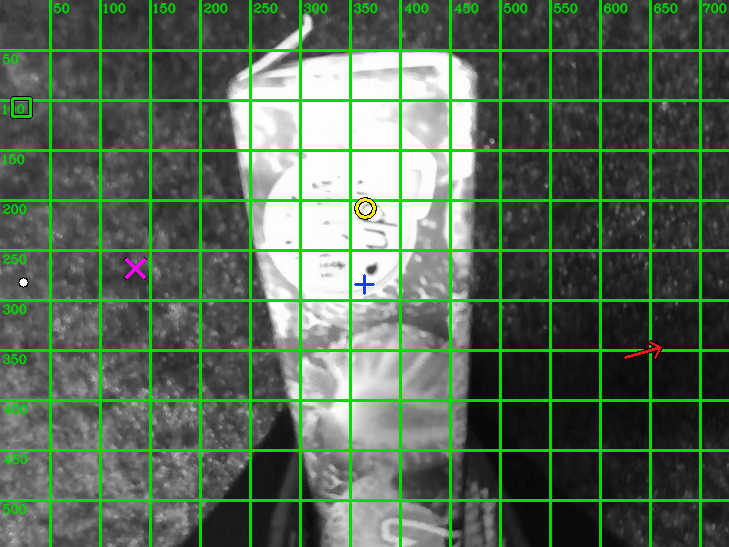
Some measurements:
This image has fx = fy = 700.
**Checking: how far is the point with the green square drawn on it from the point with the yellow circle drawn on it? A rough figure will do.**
Roughly 0.05 m.

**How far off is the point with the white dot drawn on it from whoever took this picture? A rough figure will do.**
I'd say 0.11 m.

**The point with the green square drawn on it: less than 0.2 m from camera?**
Yep.

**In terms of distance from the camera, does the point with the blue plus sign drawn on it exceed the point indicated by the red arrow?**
Nope.

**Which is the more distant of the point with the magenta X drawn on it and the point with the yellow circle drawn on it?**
It's the point with the magenta X drawn on it.

